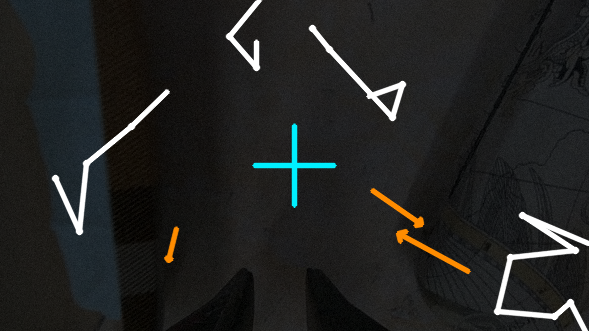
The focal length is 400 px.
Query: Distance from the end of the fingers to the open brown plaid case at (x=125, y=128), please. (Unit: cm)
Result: 7.5
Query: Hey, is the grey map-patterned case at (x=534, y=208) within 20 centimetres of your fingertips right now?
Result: Yes.
